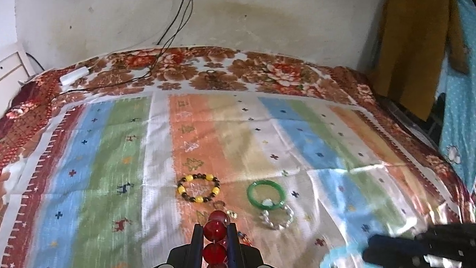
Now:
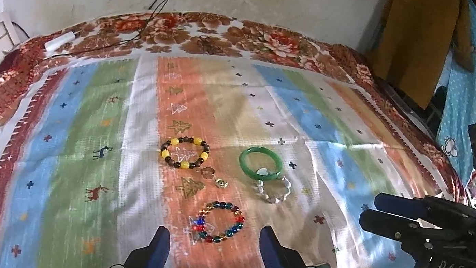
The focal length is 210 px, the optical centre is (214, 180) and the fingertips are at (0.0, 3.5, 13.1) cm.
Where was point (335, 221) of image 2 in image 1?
[335, 243]
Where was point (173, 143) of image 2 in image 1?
[188, 180]
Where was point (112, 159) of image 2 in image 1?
[134, 195]
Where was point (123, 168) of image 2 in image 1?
[145, 203]
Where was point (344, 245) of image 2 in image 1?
[343, 263]
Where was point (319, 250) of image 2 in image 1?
out of view
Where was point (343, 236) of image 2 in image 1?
[342, 255]
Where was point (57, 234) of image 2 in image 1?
[88, 259]
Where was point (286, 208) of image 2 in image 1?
[289, 234]
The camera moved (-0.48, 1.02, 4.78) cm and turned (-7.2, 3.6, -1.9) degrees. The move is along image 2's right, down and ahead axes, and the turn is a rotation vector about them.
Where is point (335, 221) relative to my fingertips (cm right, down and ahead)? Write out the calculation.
In image 1: (335, 243)
Lens distortion: too large to triangulate
Depth by eye ~ 29.9 cm
Right of the camera ~ 20.0 cm
Down from the camera ~ 6.8 cm
Offset = (right, down, depth) - fingertips = (20.0, 6.8, 29.9) - (0.0, 3.5, 13.1) = (20.0, 3.3, 16.8) cm
Would closing now pinch that exact spot? no
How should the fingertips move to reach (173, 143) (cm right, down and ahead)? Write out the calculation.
In image 1: (188, 180)
Lens distortion: small
Without the rotation = (188, 180) rotated by (7.2, -3.6, 1.9) degrees = (175, 152)
Disparity in y = 152 - 143 = 9 px, too small to triangulate
Depth by eye ~ 35.3 cm
Right of the camera = (x - centre x) * depth / focal length = (173 - 214) * 35.3 / 210 = -6.9 cm
Down from the camera = (y - centre y) * depth / focal length = (143 - 180) * 35.3 / 210 = -6.2 cm
Offset = (right, down, depth) - fingertips = (-6.9, -6.2, 35.3) - (0.0, 3.5, 13.1) = (-6.9, -9.7, 22.2) cm
Would closing now pinch that exact spot? no
